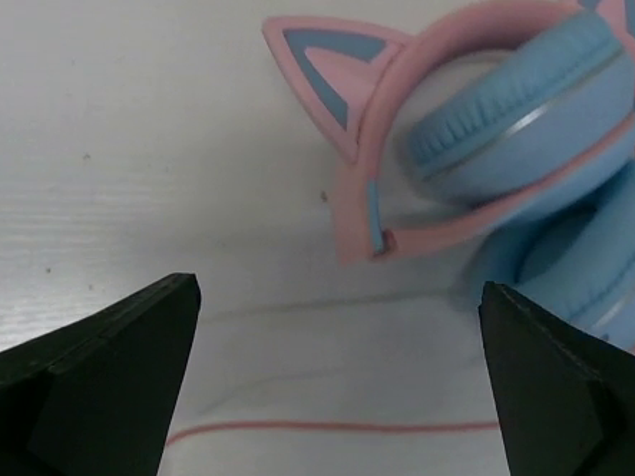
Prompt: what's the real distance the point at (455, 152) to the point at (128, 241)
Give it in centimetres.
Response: Just about 12.6 centimetres.

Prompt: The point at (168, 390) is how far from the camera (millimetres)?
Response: That's 133 millimetres.

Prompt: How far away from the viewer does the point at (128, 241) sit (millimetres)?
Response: The camera is 219 millimetres from the point at (128, 241).

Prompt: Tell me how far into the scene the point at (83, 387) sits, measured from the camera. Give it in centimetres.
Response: The point at (83, 387) sits about 9.3 centimetres away.

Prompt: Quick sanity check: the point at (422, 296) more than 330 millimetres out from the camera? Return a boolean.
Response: False

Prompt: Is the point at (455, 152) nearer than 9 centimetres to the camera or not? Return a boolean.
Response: False

